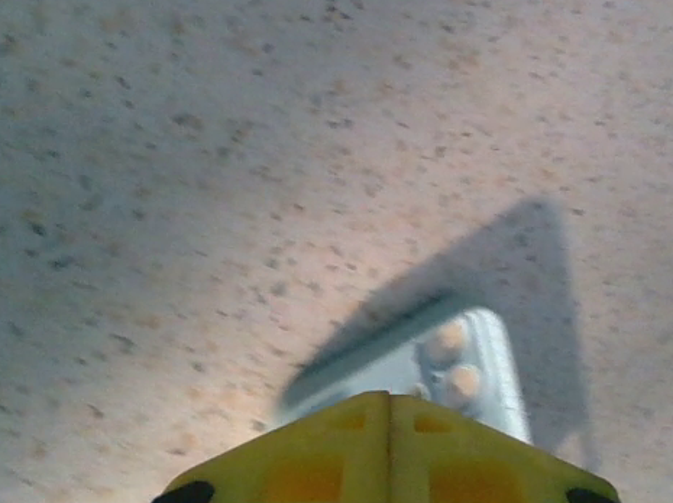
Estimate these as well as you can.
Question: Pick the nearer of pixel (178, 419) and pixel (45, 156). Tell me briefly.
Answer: Pixel (45, 156) is in front.

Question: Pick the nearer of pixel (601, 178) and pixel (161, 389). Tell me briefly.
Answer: Pixel (161, 389) is in front.

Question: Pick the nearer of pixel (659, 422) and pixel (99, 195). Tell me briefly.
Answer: Pixel (99, 195) is in front.

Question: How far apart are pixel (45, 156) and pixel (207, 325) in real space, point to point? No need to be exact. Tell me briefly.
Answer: approx 5 centimetres

